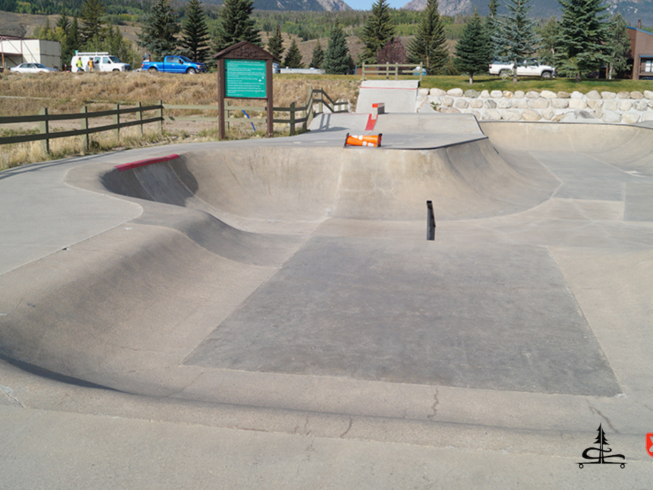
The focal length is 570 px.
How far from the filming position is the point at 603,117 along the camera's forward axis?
33.7 meters

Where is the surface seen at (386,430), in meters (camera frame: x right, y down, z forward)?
(0.36, 1.13, 3.50)

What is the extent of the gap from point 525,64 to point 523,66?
6.88 feet

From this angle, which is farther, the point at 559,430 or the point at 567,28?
the point at 567,28

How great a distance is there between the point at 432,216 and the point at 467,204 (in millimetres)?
4030

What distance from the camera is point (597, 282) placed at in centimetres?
784

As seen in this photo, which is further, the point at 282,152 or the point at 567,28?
the point at 567,28

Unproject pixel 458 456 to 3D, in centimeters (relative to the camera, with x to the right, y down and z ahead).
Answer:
(74, 119, 325)

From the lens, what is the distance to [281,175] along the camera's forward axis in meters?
15.6

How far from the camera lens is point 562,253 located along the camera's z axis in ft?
31.8

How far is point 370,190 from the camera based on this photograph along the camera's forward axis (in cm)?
1452

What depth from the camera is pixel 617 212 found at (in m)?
13.9

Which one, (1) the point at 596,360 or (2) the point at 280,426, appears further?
(1) the point at 596,360

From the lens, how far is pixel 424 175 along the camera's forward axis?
1470cm

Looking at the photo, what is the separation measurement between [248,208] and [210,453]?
36.4 feet

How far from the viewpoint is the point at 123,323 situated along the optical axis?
5.71 metres

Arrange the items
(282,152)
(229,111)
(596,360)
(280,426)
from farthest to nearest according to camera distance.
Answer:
1. (229,111)
2. (282,152)
3. (596,360)
4. (280,426)

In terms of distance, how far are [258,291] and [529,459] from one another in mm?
4634

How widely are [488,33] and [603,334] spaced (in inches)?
1962

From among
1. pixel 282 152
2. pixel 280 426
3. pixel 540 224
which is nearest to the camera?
pixel 280 426

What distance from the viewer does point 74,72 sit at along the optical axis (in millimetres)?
50314

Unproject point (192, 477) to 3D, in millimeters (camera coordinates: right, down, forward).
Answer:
(-708, 1227, 3029)

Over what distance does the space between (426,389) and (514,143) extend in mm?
25198
